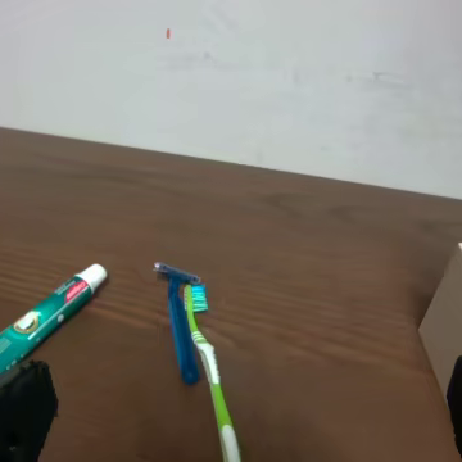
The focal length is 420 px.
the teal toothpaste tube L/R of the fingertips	left
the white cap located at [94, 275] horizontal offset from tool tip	left 0.122 m
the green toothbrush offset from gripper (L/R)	left 0.040 m
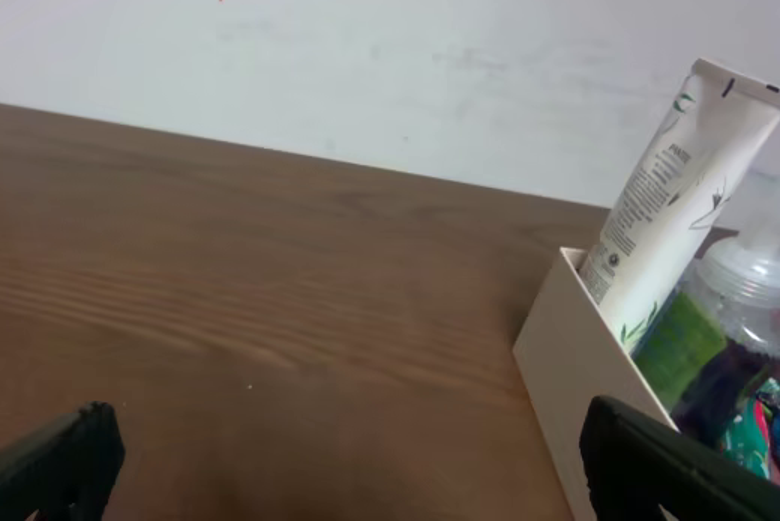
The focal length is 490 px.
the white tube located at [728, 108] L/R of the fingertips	right
